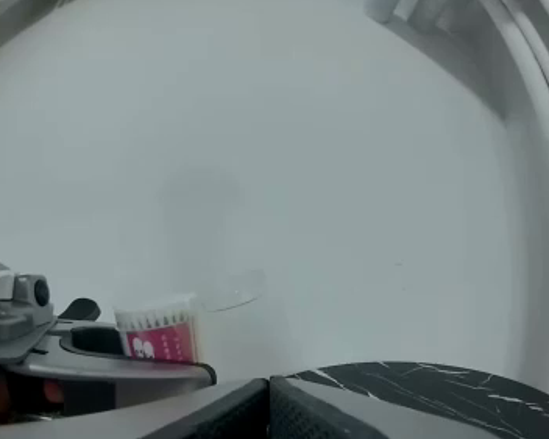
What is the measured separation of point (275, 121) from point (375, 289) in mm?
619

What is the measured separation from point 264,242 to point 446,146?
2.463 ft

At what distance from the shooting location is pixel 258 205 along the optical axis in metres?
0.712

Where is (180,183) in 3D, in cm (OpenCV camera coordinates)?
(-29.2, -11.8, 71.5)

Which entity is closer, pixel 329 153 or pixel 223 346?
pixel 223 346

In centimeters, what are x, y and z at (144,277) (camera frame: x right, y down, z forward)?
(-41.2, 17.1, 67.0)

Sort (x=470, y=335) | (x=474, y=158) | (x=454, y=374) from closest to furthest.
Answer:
(x=454, y=374), (x=470, y=335), (x=474, y=158)

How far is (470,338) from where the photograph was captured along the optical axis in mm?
666

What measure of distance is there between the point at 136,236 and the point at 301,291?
0.548 metres

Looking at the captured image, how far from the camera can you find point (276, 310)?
67.0 centimetres

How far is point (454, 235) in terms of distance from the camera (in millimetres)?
719

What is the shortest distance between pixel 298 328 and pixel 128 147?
81.7 cm

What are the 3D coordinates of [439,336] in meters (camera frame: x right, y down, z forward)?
(0.583, 0.386, 0.666)

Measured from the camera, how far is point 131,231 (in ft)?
2.262

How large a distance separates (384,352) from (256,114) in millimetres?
876

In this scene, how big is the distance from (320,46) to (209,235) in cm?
79.4

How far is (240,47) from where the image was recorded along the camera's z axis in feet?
2.617

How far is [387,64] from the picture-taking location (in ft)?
2.654

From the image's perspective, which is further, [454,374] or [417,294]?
[417,294]

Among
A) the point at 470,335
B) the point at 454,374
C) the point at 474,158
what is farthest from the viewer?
the point at 474,158

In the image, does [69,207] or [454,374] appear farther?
[69,207]

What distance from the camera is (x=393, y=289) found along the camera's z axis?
68.7 centimetres

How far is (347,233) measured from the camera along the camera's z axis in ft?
2.326
